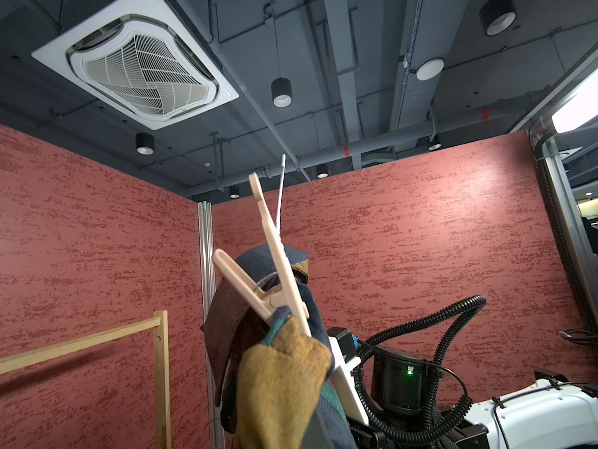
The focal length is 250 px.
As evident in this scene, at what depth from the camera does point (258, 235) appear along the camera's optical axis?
2.880 ft

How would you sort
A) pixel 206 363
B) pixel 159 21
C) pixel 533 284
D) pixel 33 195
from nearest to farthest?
pixel 33 195
pixel 533 284
pixel 206 363
pixel 159 21

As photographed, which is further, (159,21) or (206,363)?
(159,21)

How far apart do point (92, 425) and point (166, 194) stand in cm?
53.6

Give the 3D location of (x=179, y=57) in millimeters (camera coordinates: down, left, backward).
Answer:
(-1041, 799, -1619)

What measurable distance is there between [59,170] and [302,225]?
61.8cm

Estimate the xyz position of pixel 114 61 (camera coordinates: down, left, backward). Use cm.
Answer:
(-100.1, 121.3, -156.9)

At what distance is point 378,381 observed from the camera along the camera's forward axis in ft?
1.062

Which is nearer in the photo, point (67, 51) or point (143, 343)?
point (143, 343)

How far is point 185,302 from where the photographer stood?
0.766 m

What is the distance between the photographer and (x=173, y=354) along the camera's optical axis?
0.689 meters

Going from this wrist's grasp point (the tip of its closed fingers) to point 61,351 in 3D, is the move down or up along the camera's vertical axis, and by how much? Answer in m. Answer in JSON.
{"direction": "down", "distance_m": 0.100}

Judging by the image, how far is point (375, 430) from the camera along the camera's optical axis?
0.062 meters

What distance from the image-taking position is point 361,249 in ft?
2.564

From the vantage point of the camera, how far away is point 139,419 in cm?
56.1

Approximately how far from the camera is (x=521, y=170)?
2.330 ft

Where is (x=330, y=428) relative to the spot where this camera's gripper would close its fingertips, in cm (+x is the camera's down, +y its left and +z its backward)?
(2.2, -1.7, -0.1)

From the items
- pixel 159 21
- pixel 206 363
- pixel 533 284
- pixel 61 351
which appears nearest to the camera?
pixel 61 351

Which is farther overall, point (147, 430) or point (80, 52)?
point (80, 52)

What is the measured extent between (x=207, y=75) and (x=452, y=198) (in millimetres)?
1799

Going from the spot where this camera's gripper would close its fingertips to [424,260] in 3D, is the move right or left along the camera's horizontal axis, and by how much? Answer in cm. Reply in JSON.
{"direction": "right", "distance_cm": 35.8}

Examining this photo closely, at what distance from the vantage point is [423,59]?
8.099 feet

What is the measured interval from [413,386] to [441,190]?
58.5 cm

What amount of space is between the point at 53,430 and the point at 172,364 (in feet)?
0.936

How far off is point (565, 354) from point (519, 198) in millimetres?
361

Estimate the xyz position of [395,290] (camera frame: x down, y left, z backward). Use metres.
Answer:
(0.179, -0.276, -0.743)

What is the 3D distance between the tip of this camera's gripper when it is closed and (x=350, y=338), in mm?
212
